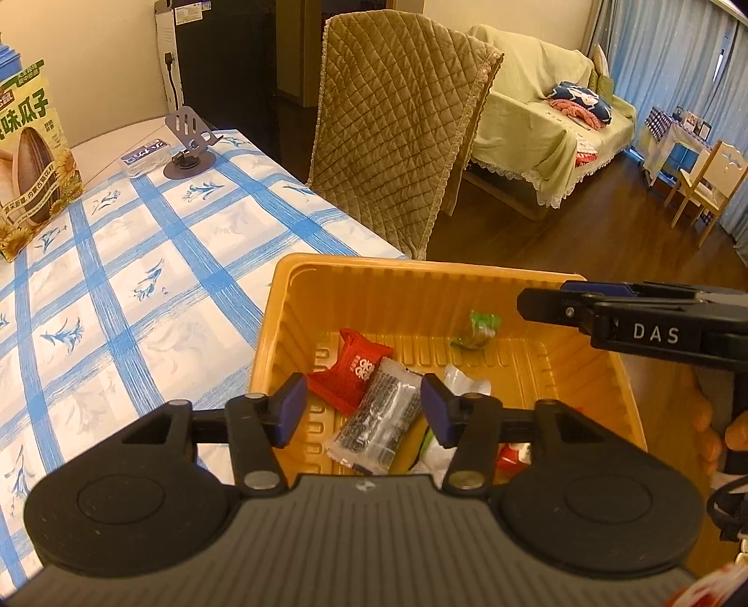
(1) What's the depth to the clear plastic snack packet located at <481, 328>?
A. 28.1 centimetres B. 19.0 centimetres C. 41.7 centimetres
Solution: A.
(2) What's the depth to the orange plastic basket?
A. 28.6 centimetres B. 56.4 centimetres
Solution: A.
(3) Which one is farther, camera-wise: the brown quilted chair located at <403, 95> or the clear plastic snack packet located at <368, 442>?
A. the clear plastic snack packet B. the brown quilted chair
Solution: B.
